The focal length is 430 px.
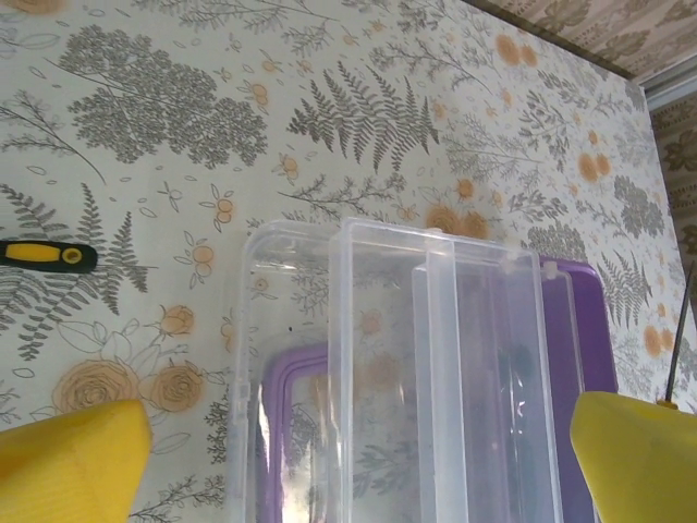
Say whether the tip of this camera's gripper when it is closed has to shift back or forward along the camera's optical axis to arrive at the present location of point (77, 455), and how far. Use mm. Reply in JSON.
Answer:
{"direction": "back", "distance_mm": 21}

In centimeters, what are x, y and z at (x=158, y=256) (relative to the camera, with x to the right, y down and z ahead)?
(-11.8, -0.3, 25.8)

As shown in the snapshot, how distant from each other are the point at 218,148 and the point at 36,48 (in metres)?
0.113

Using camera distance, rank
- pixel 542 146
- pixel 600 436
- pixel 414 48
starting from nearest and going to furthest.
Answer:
1. pixel 600 436
2. pixel 414 48
3. pixel 542 146

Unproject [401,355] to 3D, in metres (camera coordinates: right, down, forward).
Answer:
(0.039, 0.074, 0.336)

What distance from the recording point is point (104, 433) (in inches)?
3.14

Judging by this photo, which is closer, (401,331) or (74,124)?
(74,124)

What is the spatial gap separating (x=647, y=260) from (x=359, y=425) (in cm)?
49.7

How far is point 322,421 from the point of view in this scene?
292 millimetres

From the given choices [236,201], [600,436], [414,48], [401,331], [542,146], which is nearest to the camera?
[600,436]

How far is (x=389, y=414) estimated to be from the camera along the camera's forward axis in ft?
1.051

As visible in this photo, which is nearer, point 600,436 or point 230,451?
point 600,436

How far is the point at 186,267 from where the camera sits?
0.871 feet

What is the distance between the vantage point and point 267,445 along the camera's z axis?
26.9 centimetres

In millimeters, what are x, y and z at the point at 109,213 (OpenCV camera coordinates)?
(-143, -29, 249)

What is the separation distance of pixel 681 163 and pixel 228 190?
2.445ft

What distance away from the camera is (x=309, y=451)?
28.3 cm

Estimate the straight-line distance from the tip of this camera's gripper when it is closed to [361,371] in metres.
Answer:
0.226

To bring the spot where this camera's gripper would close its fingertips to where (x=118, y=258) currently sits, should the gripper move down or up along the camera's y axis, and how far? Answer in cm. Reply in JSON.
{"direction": "up", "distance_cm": 3.6}

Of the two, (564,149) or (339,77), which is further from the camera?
(564,149)

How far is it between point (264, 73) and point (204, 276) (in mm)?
163

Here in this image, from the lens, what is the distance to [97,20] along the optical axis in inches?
10.47

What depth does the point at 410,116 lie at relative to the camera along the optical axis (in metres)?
0.393

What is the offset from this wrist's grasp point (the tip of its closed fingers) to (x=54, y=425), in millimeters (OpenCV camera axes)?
(-58, -4, -15)

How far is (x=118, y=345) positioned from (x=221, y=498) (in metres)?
0.109

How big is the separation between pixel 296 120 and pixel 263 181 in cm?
6.1

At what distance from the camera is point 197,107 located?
28.9cm
